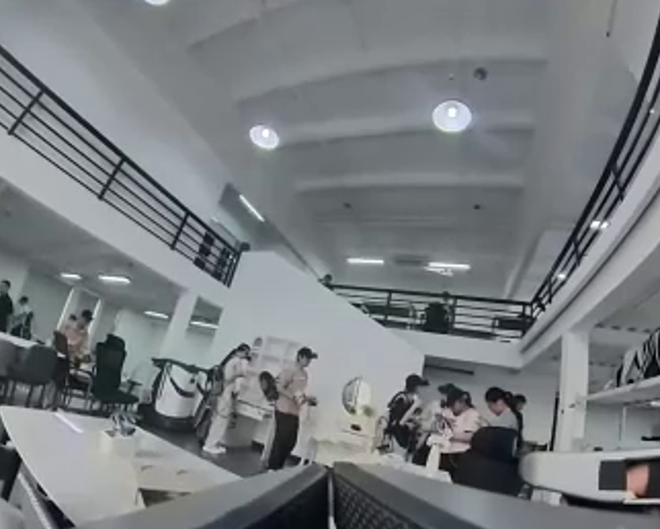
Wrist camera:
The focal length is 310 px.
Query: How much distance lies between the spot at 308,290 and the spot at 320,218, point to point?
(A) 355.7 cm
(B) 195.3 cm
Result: A
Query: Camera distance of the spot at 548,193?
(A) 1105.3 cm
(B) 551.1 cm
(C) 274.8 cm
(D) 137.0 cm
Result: B
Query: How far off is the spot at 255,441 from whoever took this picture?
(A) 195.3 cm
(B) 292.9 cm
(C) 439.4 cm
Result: C
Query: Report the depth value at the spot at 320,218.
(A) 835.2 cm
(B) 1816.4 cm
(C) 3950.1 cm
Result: A
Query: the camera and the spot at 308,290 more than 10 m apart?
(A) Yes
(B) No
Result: B
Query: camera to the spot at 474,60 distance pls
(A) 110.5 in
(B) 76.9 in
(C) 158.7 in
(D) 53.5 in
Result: C
